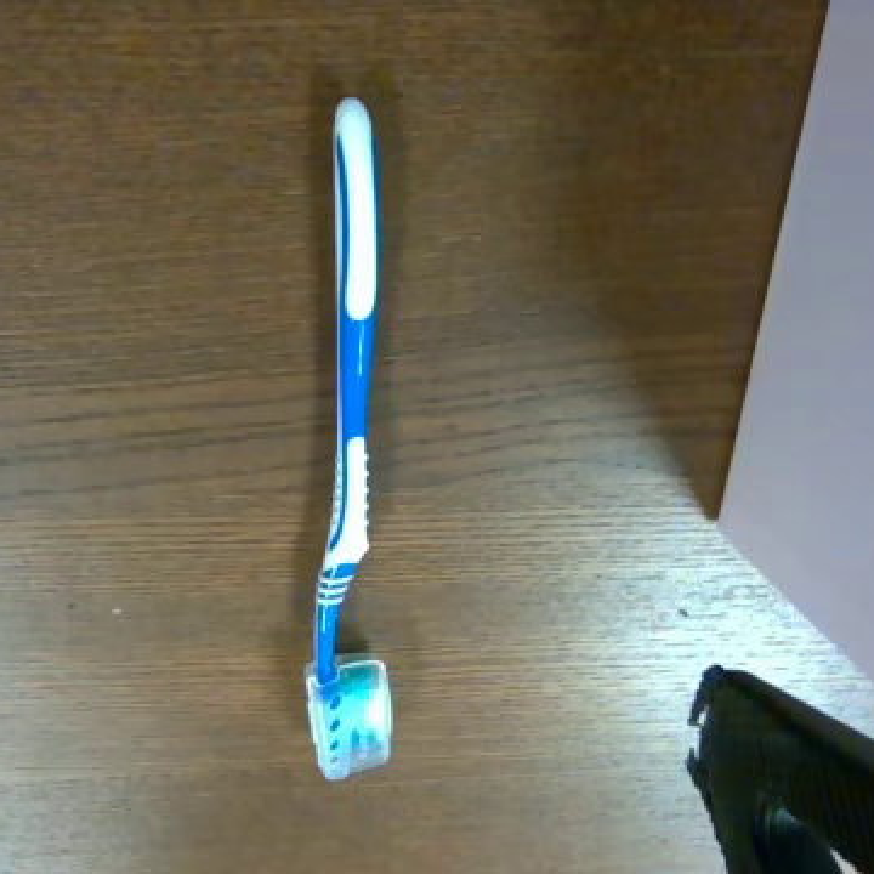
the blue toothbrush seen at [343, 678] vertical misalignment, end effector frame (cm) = 9.4 down
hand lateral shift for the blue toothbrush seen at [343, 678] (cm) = 0.5 right
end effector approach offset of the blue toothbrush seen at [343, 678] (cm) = 10.7
